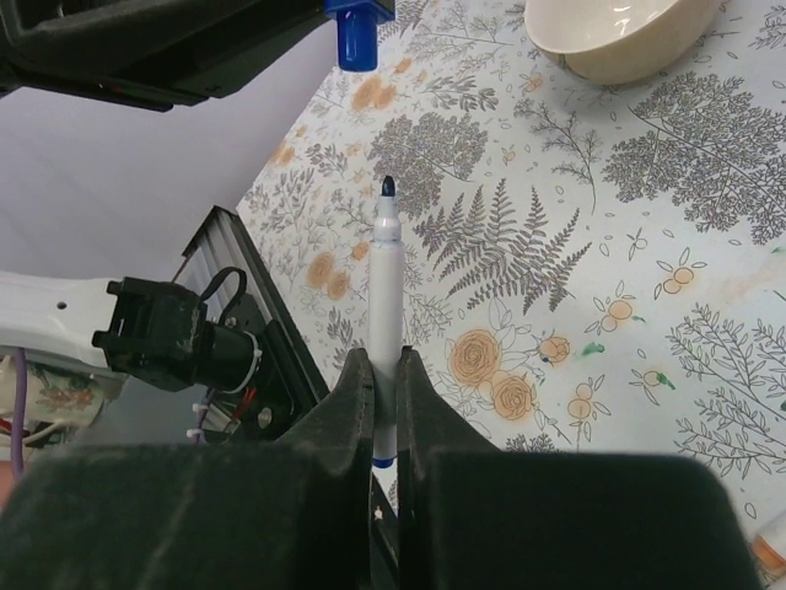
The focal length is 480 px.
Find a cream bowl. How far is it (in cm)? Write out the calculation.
Position in the image: (609, 42)
Opposite edges: (533, 42), (694, 42)
Span in pixels = 694 - 533 = 161 px
Real span ~ 9.2 cm
Depth = focal length * real span / span in pixels = 480 * 9.2 / 161 = 27.4 cm
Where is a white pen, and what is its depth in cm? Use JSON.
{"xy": [386, 255], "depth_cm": 12.1}
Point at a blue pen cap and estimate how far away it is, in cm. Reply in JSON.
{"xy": [359, 17], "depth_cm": 10.2}
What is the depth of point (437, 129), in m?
0.44
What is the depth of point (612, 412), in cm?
25.9
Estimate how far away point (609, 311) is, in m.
0.28
